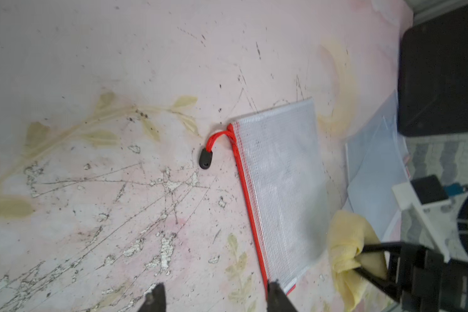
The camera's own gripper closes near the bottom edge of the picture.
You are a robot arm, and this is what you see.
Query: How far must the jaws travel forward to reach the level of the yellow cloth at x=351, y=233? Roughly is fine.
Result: The yellow cloth at x=351, y=233: 15 cm.
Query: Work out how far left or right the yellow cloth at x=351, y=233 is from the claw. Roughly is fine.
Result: Best guess: 18 cm to the right.
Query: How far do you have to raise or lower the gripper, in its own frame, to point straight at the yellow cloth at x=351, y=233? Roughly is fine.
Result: Move 10 cm down.
